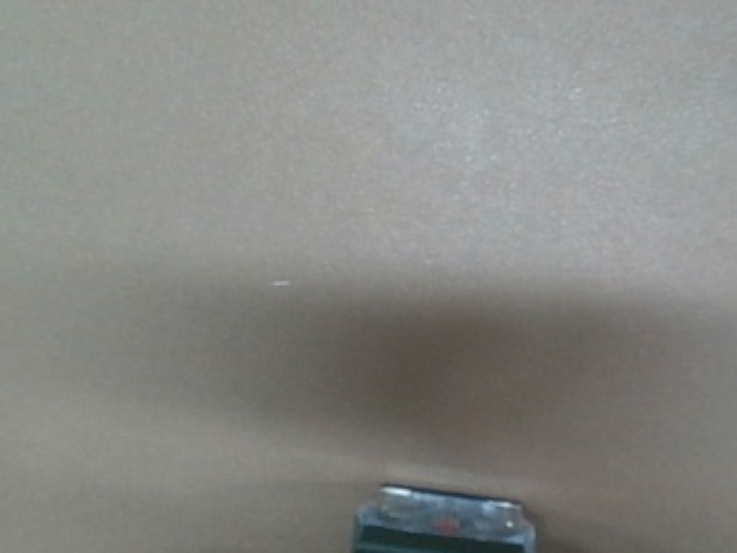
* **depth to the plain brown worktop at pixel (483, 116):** 18.9 cm
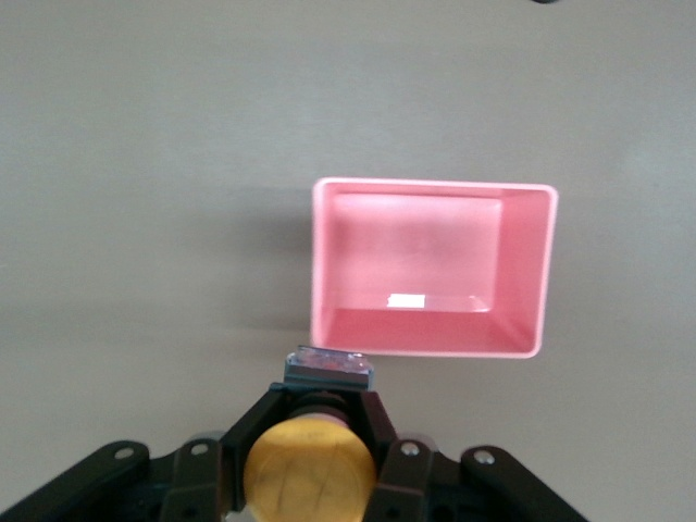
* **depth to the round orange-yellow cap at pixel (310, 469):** 11.7 cm
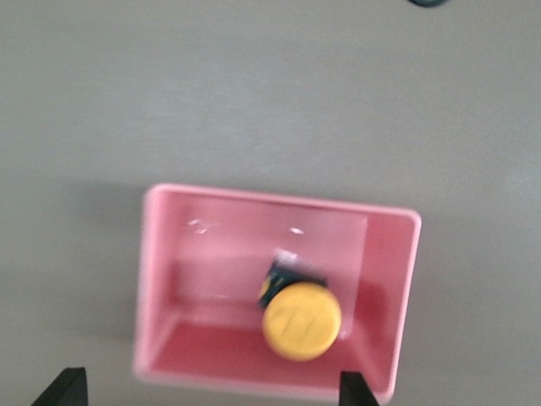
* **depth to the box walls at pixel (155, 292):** 24.0 cm
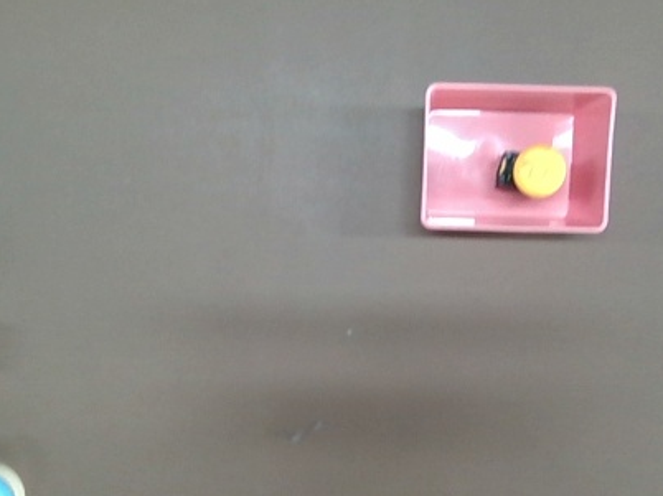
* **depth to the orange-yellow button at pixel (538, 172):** 48.1 cm
